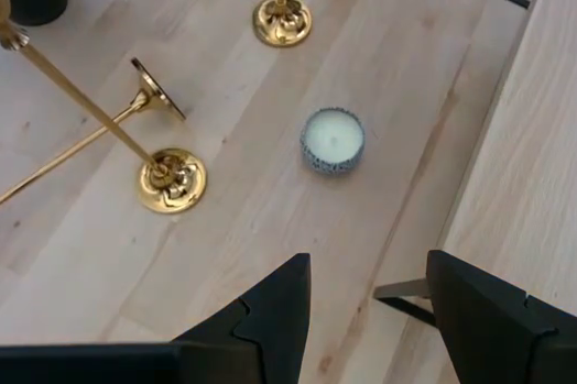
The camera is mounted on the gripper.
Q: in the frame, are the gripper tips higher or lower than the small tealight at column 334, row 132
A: lower
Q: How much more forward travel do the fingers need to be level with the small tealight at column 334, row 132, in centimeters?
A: 24.7
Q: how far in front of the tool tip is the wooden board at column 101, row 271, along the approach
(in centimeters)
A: 18.2
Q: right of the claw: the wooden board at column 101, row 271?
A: no
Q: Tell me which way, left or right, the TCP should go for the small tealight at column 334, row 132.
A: left
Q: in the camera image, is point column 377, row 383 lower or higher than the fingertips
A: lower
